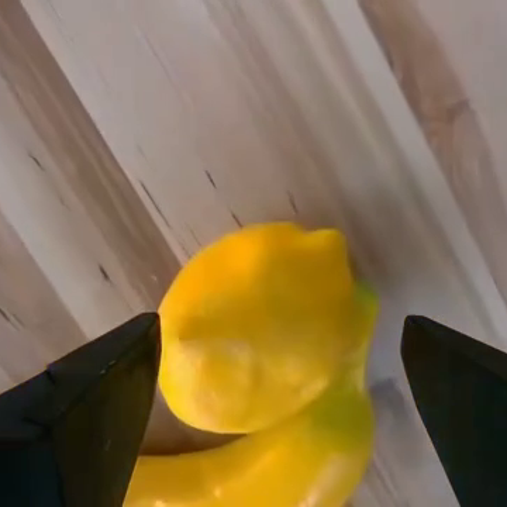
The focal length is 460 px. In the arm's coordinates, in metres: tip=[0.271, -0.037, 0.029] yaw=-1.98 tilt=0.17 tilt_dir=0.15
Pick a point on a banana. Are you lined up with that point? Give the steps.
Banana: pixel (261, 458)
Where the gripper would land: (291, 330)
Offset right in the image ≈ -0.008 m
Offset up in the image ≈ -0.046 m
Image right, in the arm's axes = (cos(yaw), sin(yaw)) = (cos(-1.98), sin(-1.98)) = (-0.398, -0.917)
Image up, in the arm's axes = (-sin(yaw), cos(yaw)) = (0.917, -0.398)
Move = offset right × image right + offset up × image up = -0.008 × (-0.398, -0.917) + (-0.046) × (0.917, -0.398) = (-0.039, 0.026) m
Goal = tip + move = (0.271, -0.037) + (-0.039, 0.026) = (0.232, -0.011) m
Length of the move = √((-0.039)² + 0.026²) = 0.047 m
Lined up (within 0.02 m)? 0.047 ≥ 0.02, so no
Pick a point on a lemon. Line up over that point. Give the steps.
Lemon: pixel (254, 324)
Where the gripper would land: (291, 330)
Offset right in the image ≈ -0.009 m
Offset up in the image ≈ 0.001 m
Image right, in the arm's axes = (cos(yaw), sin(yaw)) = (cos(-1.98), sin(-1.98)) = (-0.398, -0.917)
Image up, in the arm's axes = (-sin(yaw), cos(yaw)) = (0.917, -0.398)
Move = offset right × image right + offset up × image up = -0.009 × (-0.398, -0.917) + 0.001 × (0.917, -0.398) = (0.004, 0.008) m
Goal = tip + move = (0.271, -0.037) + (0.004, 0.008) = (0.275, -0.029) m
Length of the move = √(0.004² + 0.008²) = 0.009 m
Lined up to begin with (within 0.02 m)? 0.009 < 0.02, so yes
